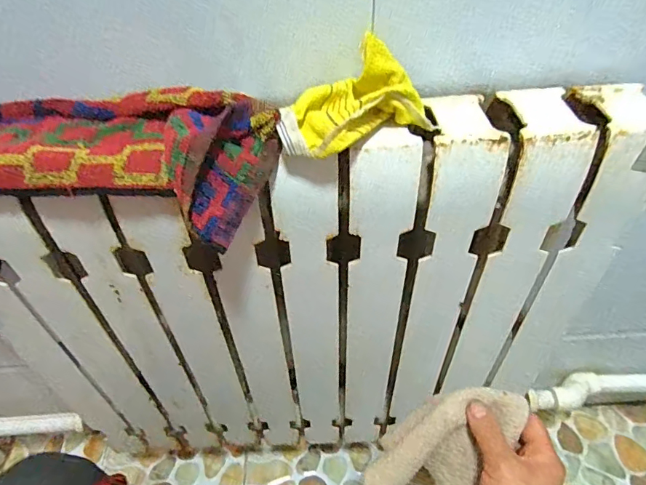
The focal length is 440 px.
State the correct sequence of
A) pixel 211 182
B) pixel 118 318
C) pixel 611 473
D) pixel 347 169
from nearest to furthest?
pixel 211 182, pixel 347 169, pixel 118 318, pixel 611 473

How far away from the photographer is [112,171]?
1.127 feet

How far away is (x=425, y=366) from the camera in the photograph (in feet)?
1.929

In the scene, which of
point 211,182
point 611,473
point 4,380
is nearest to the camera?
point 211,182

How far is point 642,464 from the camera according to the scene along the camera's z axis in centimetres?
84.6

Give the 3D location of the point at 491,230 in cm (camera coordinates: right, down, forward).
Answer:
(15.5, -1.1, 42.5)

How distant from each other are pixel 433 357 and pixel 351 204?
0.279 metres

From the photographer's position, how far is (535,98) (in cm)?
41.0

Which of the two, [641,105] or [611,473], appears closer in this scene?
[641,105]

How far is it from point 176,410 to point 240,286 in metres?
0.361

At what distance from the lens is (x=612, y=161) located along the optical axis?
0.384 metres

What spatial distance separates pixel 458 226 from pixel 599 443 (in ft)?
2.410

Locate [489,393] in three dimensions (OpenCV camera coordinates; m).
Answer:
(0.151, 0.139, 0.411)

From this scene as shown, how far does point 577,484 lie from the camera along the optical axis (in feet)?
2.708

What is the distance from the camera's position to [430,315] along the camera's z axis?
1.687 feet

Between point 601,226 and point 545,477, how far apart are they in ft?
0.747

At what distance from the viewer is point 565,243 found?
44.3 centimetres

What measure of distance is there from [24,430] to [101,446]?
0.705 ft

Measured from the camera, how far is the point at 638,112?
38.9 cm

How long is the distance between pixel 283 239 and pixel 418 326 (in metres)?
0.214

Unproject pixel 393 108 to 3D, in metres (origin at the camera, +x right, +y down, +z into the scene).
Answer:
(0.056, -0.107, 0.368)

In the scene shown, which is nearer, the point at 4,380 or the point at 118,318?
the point at 118,318
